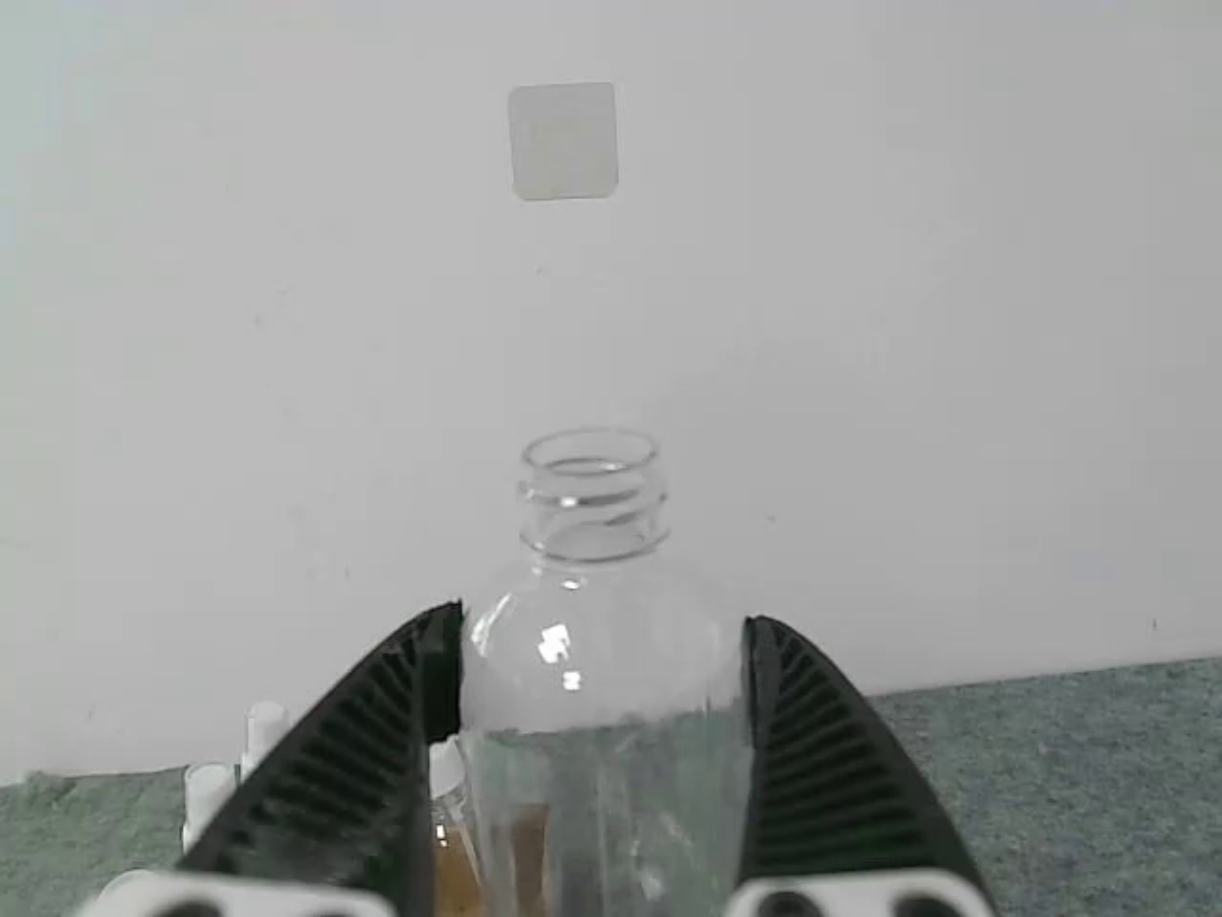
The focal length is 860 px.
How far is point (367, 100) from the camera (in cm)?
48.5
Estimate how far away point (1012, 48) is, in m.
0.493
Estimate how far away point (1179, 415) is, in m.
0.574
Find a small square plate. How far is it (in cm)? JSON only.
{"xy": [566, 140], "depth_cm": 49.9}
